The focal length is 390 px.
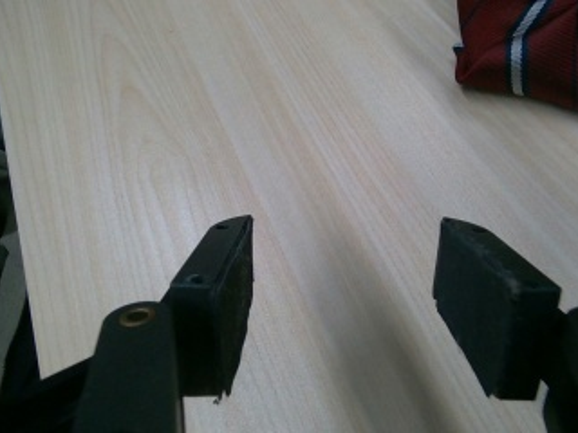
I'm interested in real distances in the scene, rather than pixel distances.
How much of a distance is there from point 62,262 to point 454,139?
0.566 ft

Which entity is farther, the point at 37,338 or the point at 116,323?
the point at 37,338

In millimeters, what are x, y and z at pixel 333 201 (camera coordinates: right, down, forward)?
(18, -6, 155)

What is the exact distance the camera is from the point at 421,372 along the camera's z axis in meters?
0.127

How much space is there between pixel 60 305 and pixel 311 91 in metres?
0.141

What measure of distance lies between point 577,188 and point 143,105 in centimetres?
19.0

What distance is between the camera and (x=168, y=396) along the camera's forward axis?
0.169 feet

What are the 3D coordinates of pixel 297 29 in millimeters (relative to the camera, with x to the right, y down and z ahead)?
(4, -91, 190)

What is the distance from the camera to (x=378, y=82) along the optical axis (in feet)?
0.556

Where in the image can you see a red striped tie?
(557, 55)

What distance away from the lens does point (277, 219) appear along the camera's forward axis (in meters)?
0.158

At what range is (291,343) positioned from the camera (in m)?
0.140

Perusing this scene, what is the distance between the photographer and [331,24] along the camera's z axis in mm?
186

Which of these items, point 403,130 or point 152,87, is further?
point 152,87

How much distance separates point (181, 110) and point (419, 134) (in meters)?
0.110

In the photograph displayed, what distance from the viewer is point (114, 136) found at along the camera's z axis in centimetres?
19.2

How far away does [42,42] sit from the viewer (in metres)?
0.230

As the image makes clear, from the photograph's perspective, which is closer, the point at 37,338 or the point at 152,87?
the point at 37,338
